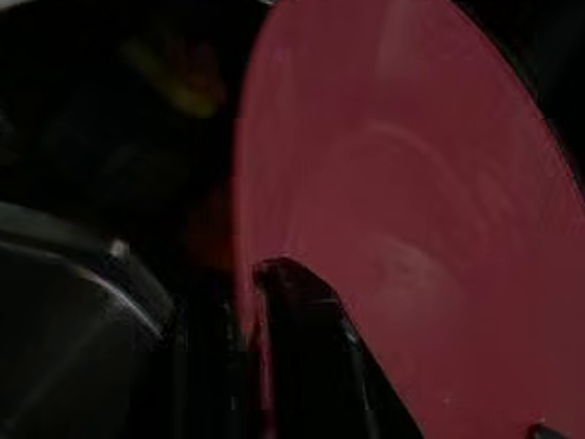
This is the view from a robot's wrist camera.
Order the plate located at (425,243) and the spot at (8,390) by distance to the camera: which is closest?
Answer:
the plate located at (425,243)
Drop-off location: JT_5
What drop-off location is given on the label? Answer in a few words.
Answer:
Location JT_5
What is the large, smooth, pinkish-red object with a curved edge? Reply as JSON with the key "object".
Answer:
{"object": "plate"}
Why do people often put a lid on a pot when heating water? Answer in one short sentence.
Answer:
A lid keeps the heat in so the water boils faster.
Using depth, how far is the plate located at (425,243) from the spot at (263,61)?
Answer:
~9.2 centimetres
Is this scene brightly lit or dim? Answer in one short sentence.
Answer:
The scene is dim.
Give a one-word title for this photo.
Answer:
Plate
